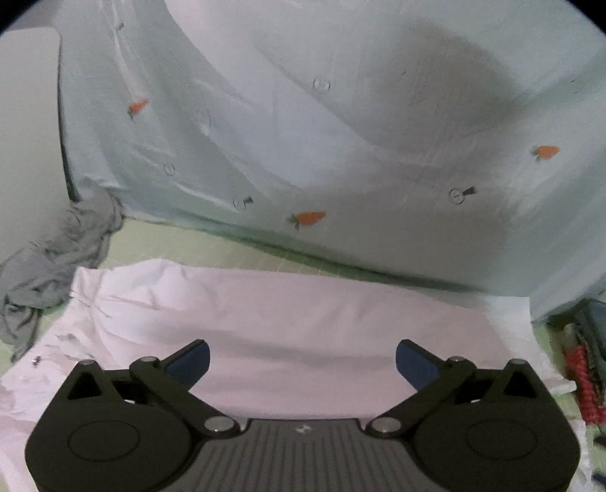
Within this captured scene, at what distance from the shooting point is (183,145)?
1.561ft

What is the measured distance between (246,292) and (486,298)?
1.542 feet

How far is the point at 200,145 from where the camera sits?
0.466 metres

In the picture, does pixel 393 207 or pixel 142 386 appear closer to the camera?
pixel 142 386

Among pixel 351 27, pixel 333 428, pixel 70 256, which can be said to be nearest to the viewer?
pixel 333 428

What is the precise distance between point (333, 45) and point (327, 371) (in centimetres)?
47.2

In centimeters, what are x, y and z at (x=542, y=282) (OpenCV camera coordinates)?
(50.4, 3.0, 44.5)

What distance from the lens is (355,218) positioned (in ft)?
1.543

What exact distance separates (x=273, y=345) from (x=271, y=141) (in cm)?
31.7

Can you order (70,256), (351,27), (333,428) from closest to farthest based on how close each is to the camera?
(333,428)
(351,27)
(70,256)

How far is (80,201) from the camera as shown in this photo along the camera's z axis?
1.878 feet

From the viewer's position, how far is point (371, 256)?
505mm

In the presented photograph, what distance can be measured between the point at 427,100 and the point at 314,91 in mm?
177

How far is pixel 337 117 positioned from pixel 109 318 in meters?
0.453

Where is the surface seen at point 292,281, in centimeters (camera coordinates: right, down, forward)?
(-2.2, 2.2, 49.4)

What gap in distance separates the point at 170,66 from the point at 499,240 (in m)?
0.701

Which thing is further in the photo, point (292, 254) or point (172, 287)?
point (292, 254)

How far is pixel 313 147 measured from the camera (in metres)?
0.422

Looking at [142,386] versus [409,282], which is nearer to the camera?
[142,386]

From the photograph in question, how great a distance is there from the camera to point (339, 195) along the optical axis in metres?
0.455

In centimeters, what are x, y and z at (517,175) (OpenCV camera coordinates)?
(36.4, -15.9, 36.6)

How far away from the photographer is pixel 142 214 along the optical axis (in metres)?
0.592

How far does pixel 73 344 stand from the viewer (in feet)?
0.910
